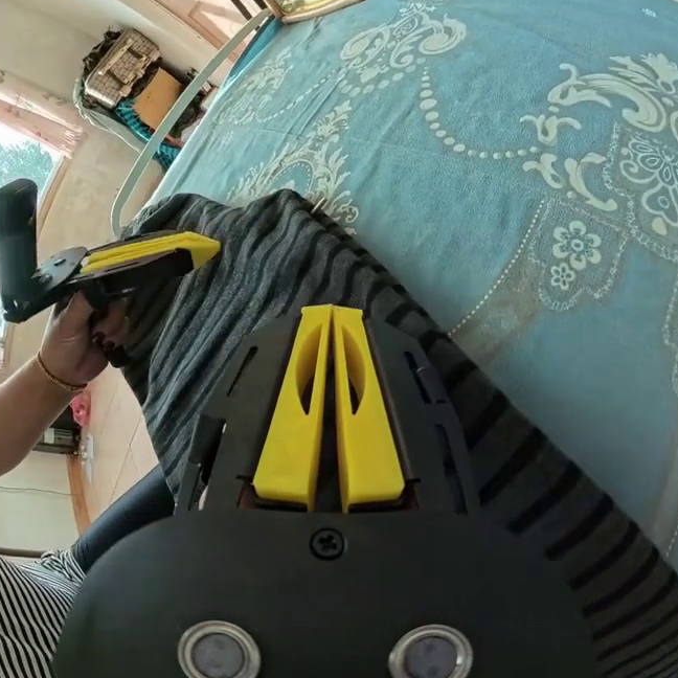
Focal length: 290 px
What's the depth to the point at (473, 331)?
The camera is 8.1 inches from the point at (473, 331).
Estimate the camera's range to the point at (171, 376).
The camera is 14.7 inches from the point at (171, 376).
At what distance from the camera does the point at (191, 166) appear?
Approximately 23.8 inches.
